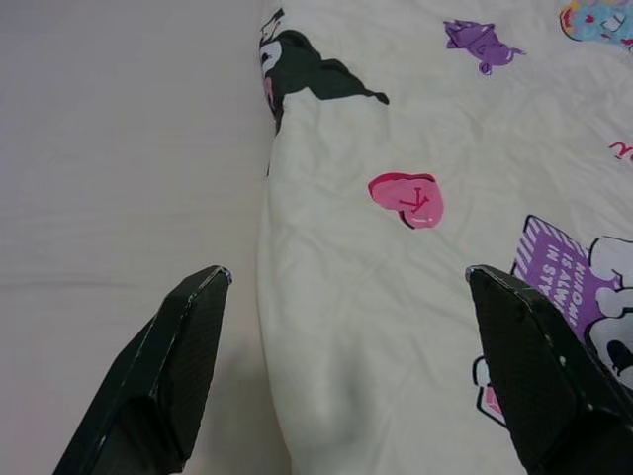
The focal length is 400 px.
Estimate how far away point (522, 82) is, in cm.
48.2
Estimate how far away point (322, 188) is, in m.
0.37
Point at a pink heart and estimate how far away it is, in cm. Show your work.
Pixel: (407, 198)
Endpoints: (373, 200), (442, 200)
Apparent size = 442 - 373 = 69 px
Real size ≈ 6.5 cm
Distance = focal length · real size / apparent size = 400 · 6.5 / 69 = 37.7 cm
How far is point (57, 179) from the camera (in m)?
0.45
